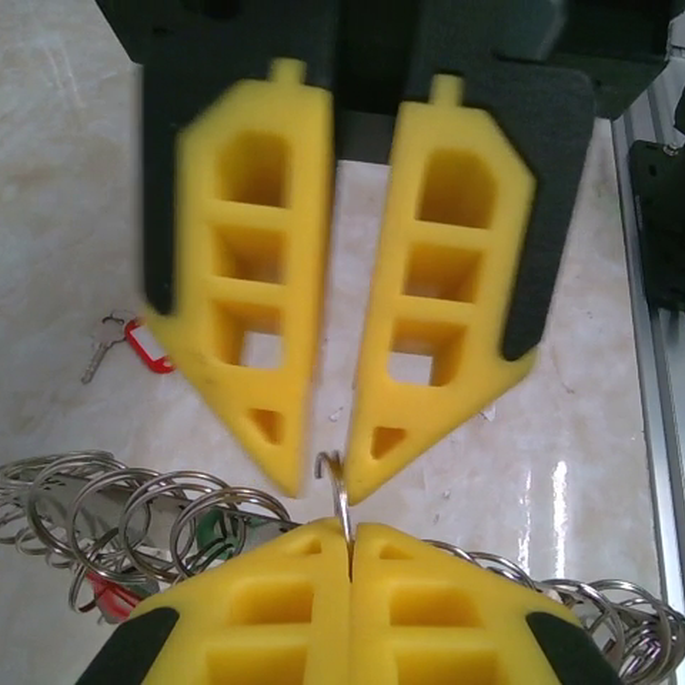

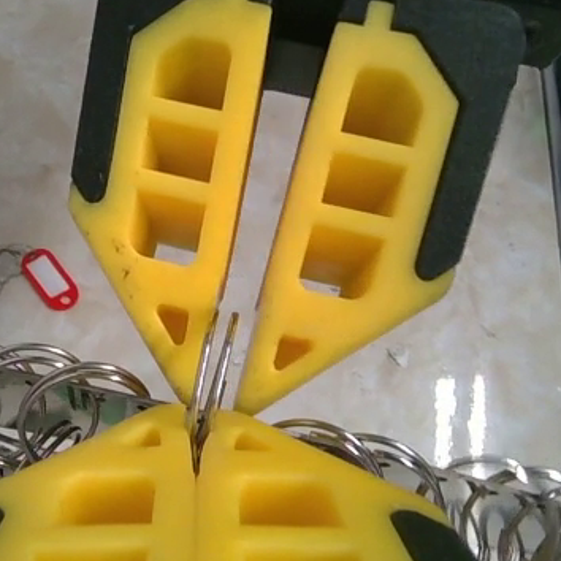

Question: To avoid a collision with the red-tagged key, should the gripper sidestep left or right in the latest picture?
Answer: right

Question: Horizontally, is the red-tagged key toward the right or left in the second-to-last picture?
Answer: left

